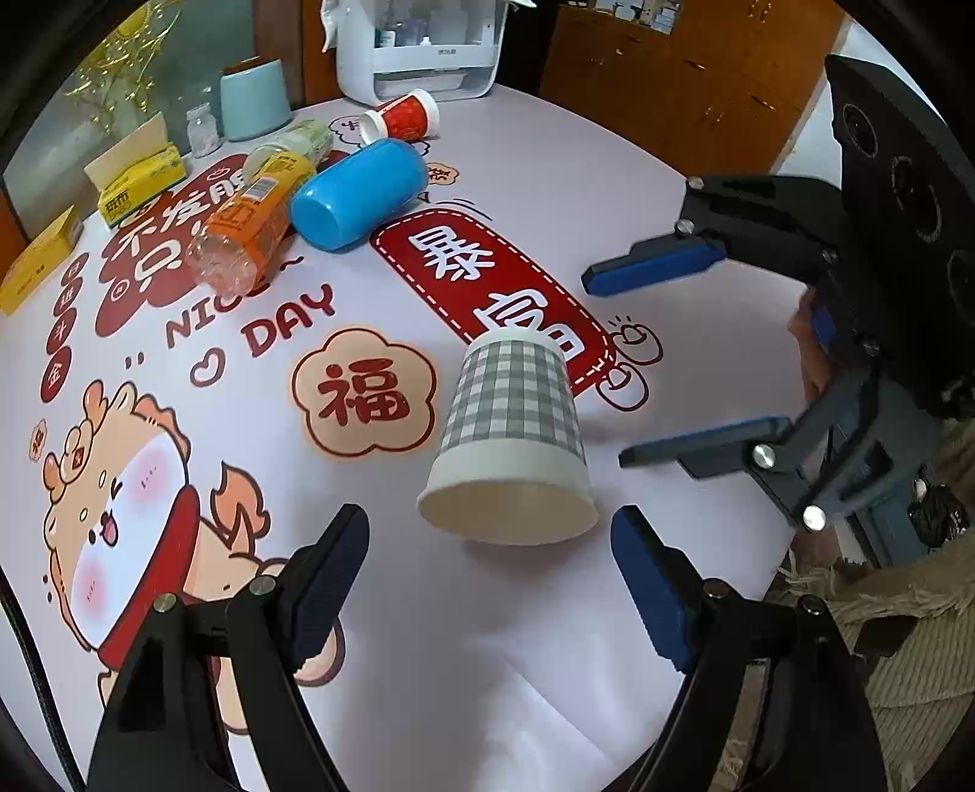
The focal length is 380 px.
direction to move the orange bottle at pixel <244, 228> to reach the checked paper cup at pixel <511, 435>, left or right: right
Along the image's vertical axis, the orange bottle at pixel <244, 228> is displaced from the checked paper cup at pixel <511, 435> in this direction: up.
